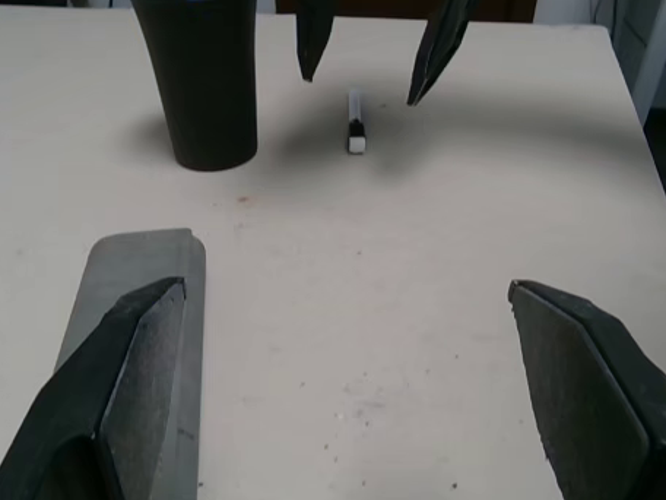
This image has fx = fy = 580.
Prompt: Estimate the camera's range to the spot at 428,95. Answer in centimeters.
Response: I'd estimate 48.7cm.

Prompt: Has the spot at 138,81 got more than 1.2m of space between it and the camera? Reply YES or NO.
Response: NO

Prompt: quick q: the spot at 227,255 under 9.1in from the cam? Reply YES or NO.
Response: NO

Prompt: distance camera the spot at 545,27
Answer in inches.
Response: 24.5in or so.

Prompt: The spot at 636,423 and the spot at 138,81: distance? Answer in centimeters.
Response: It comes to 54.4cm.

